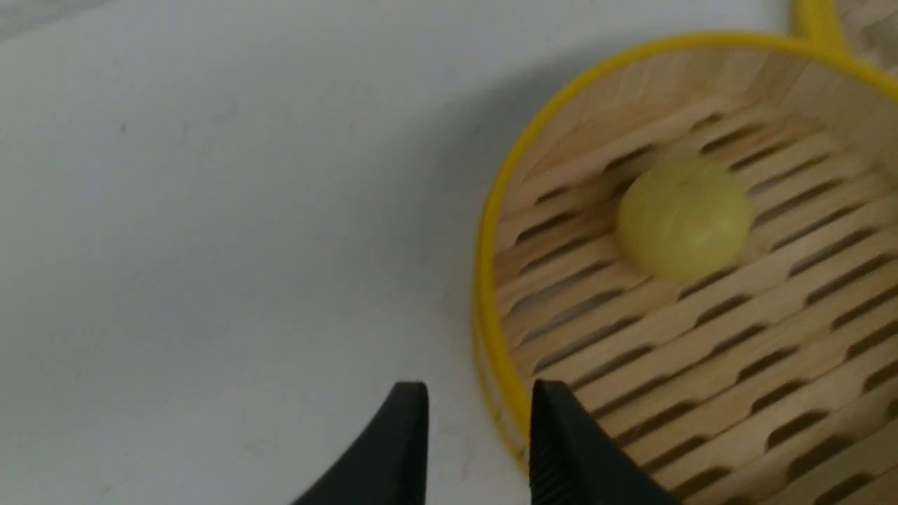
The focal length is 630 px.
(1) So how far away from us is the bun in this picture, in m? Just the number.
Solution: 0.276
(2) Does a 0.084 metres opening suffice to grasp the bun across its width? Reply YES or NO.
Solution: YES.
